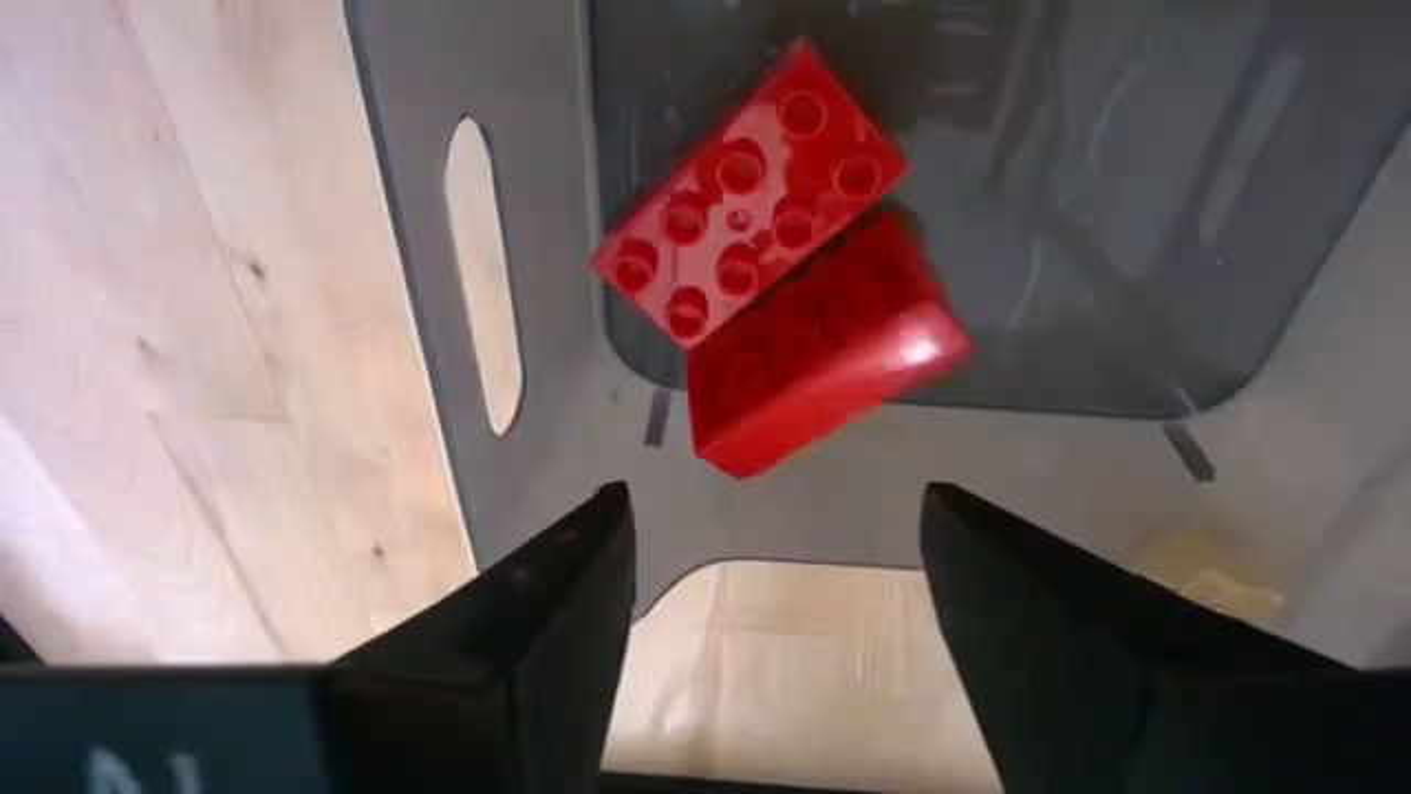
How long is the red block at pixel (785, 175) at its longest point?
0.060 m
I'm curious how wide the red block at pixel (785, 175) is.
0.030 m
